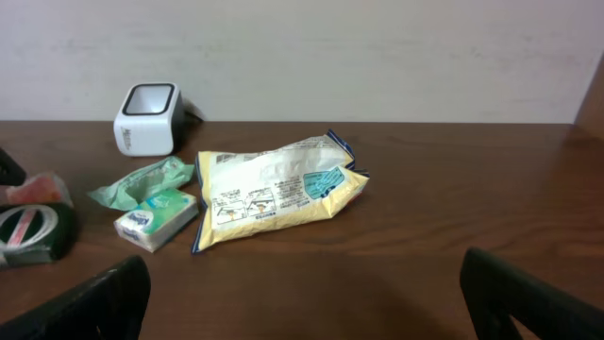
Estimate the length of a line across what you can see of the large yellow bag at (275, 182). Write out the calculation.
Physical span ≈ 17.9 cm
Opposite edges: (202, 201), (354, 162)
Apparent span = √((354 − 202)² + (201 − 162)²) = 157 px
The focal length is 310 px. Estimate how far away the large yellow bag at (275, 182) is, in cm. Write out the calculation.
Distance from the camera = focal length × physical span ÷ apparent span = 310 × 17.9 ÷ 157 = 35.3 cm
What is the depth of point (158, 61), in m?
0.55
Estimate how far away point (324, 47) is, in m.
0.53
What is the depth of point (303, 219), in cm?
33.8
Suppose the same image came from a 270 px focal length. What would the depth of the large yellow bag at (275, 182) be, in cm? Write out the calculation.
Distance from the camera = focal length × physical span ÷ apparent span = 270 × 17.9 ÷ 157 = 30.8 cm
